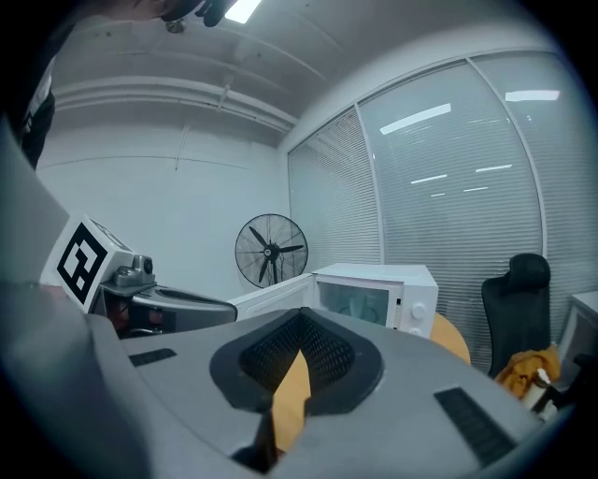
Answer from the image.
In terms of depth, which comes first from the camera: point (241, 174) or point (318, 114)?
point (318, 114)

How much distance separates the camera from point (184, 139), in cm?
121

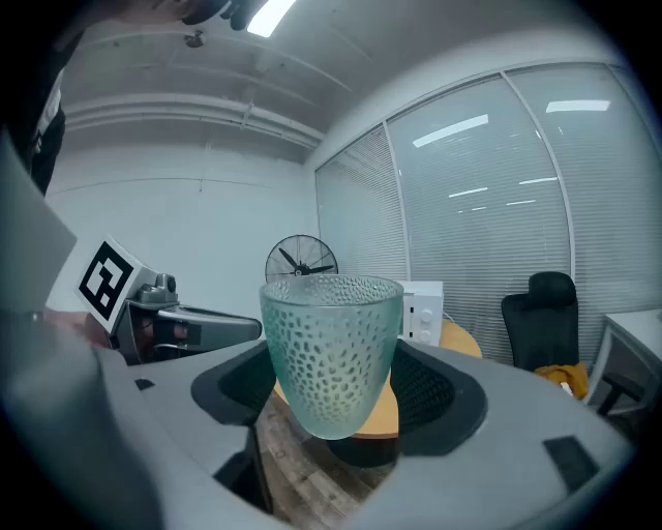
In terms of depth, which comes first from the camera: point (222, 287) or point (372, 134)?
point (372, 134)

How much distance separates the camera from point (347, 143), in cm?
143

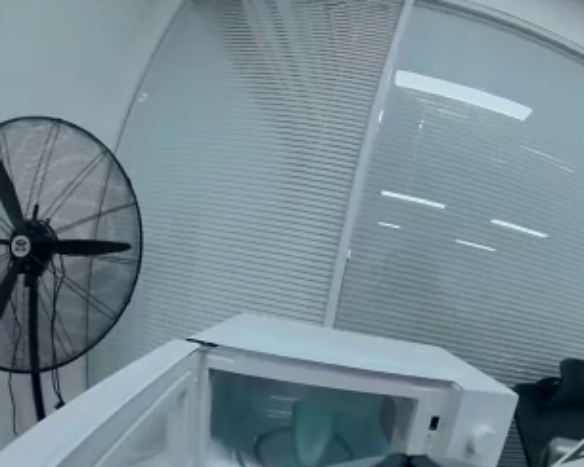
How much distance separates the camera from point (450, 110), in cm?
98

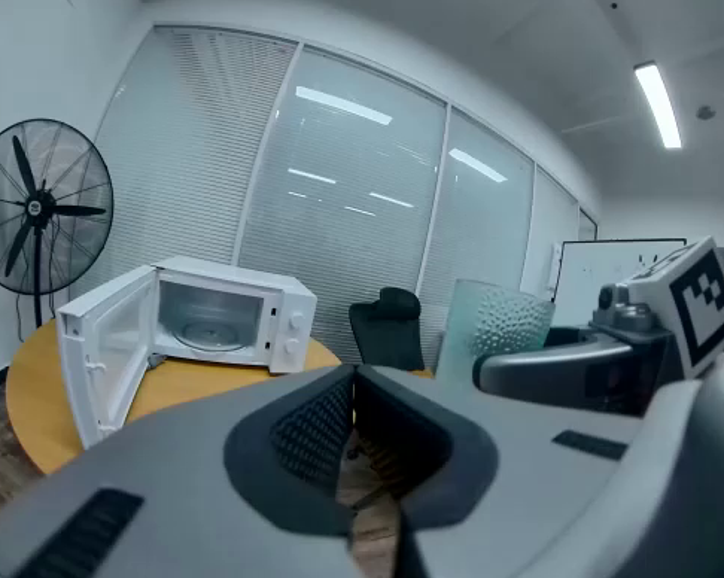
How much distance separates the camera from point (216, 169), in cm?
93

